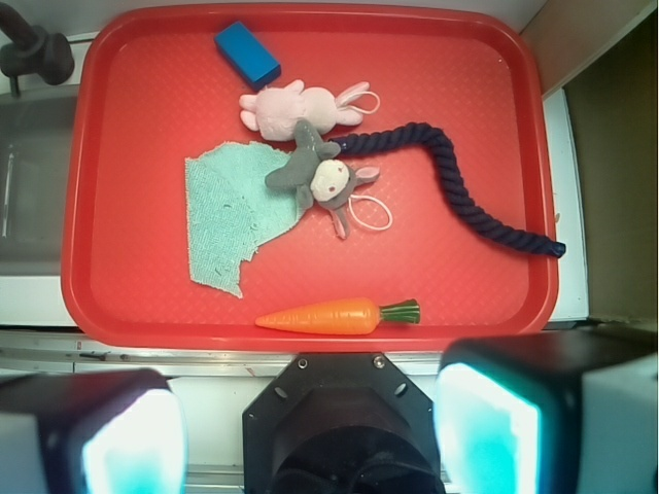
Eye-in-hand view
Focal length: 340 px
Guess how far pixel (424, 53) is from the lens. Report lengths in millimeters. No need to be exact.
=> 302
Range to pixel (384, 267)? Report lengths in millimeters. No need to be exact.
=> 285
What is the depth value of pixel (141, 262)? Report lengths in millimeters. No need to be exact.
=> 279
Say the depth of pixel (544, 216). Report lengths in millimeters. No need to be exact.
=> 280
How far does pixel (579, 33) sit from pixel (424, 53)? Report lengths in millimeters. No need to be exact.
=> 126
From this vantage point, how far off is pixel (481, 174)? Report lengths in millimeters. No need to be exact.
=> 294
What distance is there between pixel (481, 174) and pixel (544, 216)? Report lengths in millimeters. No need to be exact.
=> 64
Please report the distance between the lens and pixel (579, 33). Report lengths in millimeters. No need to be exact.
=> 243
